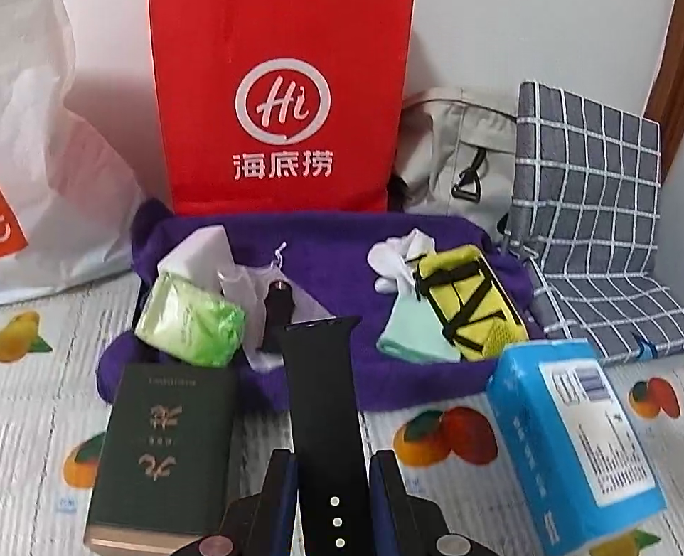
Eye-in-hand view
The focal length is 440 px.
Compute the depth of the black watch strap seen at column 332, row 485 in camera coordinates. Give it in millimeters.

About 115 mm.

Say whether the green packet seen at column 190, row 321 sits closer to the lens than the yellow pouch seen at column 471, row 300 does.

yes

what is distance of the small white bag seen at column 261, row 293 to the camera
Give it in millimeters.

384 mm or so.

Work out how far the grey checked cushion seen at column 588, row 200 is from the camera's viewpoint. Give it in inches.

It's roughly 17.1 in from the lens.

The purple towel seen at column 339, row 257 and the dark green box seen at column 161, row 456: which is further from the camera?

That would be the purple towel.

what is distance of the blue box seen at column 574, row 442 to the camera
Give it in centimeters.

I'd estimate 24.4 cm.

